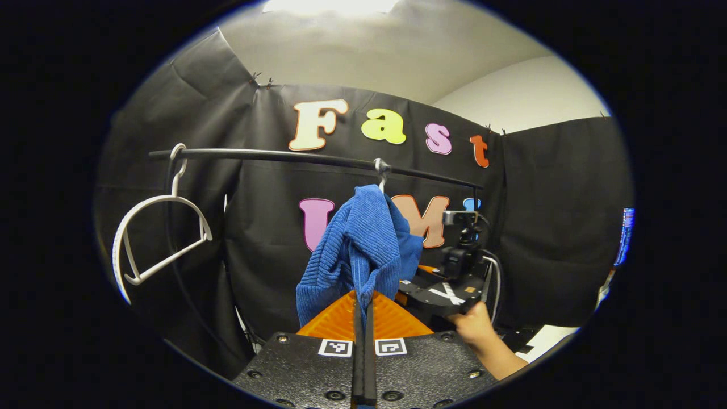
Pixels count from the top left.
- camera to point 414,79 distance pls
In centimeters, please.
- Point 414,79 sits about 156.5 cm away.
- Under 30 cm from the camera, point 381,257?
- Yep
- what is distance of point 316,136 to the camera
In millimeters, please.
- Approximately 712 mm.
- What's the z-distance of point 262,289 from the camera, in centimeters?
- 62.4 cm, roughly.
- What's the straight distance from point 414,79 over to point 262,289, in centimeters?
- Roughly 253.6 cm.
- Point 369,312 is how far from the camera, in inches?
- Looks like 4.0 in.
